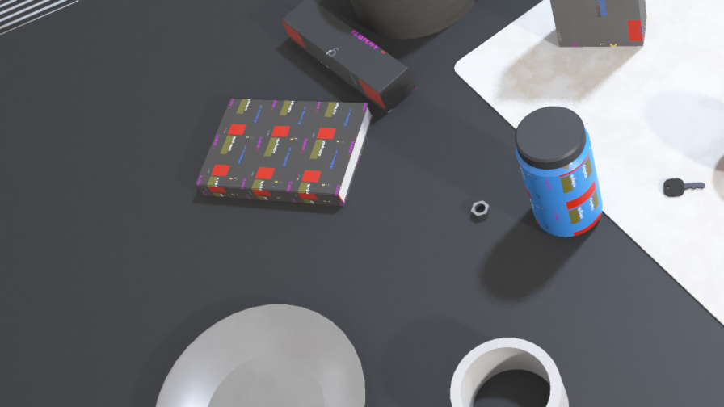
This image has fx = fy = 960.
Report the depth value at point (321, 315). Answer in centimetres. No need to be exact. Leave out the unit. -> 93
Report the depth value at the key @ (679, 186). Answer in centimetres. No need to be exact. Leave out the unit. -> 91
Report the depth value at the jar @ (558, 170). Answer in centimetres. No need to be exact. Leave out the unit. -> 83
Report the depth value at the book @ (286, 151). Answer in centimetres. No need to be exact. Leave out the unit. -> 106
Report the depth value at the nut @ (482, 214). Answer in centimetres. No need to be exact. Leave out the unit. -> 95
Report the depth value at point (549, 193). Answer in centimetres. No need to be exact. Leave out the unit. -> 85
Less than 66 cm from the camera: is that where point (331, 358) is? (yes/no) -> No
